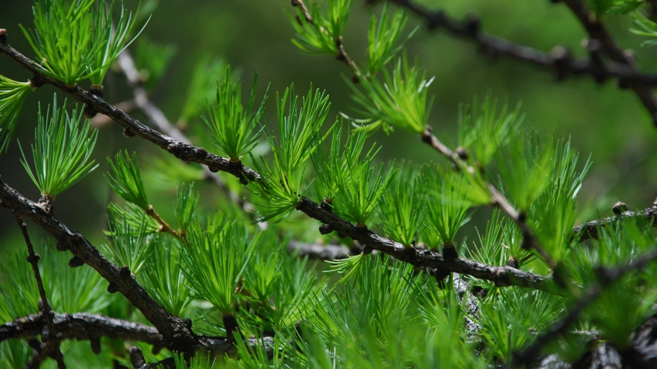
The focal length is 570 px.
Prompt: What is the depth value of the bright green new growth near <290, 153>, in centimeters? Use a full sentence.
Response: The estimated depth of the bright green new growth near <290, 153> from the camera is 15.8 centimeters.

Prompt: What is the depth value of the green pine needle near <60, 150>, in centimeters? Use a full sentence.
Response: The estimated depth of the green pine needle near <60, 150> from the camera is 16.5 centimeters.

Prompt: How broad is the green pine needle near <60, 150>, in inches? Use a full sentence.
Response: A grasp on the green pine needle near <60, 150> requires a jaw opening of about 0.9 inches.

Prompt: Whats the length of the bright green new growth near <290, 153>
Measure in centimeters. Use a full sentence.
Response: At its longest, the bright green new growth near <290, 153> measures roughly 3.9 centimeters.

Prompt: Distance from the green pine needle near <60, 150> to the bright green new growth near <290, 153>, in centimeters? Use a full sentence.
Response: Measured point to point, the bright green new growth near <290, 153> and the green pine needle near <60, 150> are 6.8 centimeters apart.

